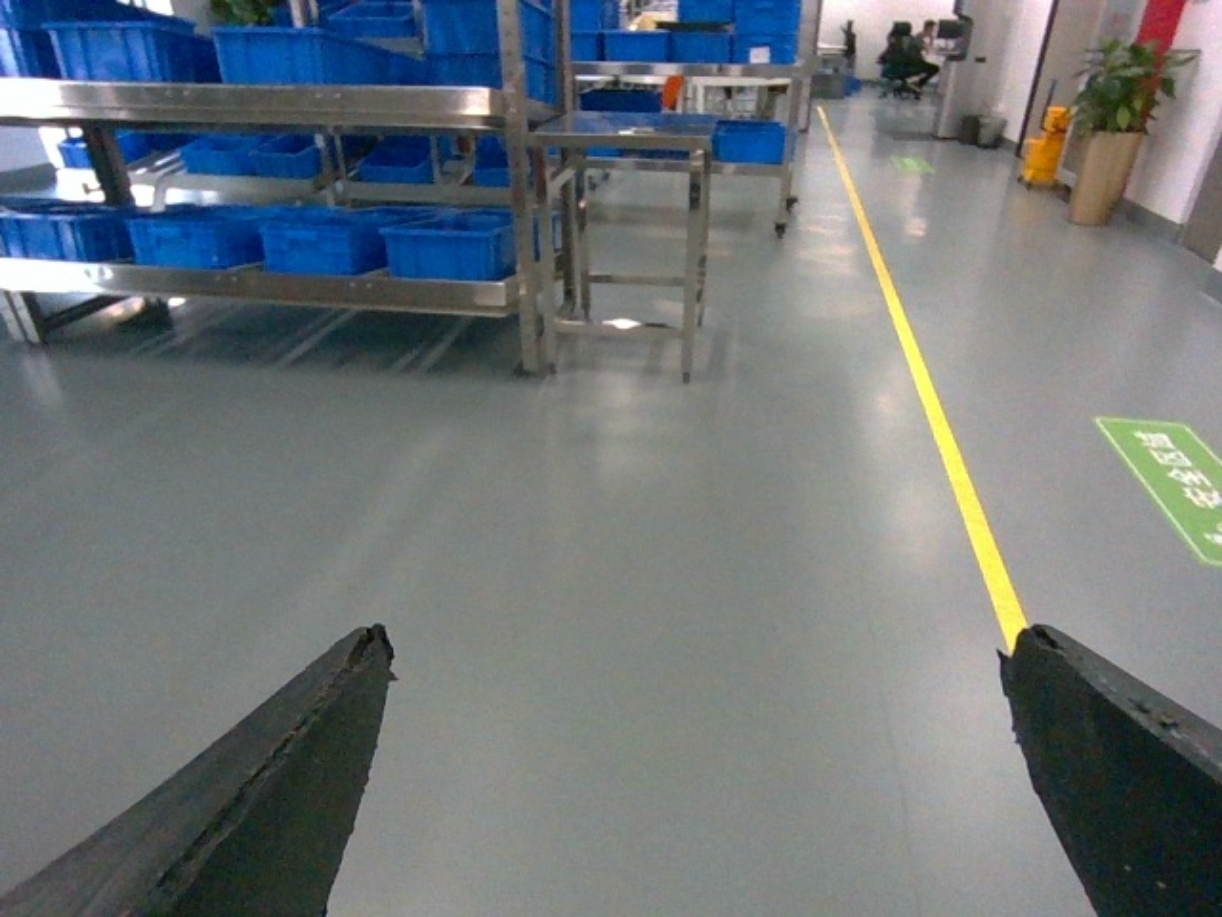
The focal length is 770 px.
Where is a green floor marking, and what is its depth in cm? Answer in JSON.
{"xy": [1165, 453], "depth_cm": 216.9}
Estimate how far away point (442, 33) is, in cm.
245.4
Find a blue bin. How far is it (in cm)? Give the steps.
Position in the image: (468, 247)
Edge pixels: (386, 246), (512, 246)
Size in pixels = 512 − 386 = 126 px
True size ≈ 38.5 cm
Distance from the camera = focal length × true size ÷ size in pixels = 770 × 38.5 ÷ 126 = 235.3 cm
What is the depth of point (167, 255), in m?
2.467
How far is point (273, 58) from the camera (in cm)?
217.7
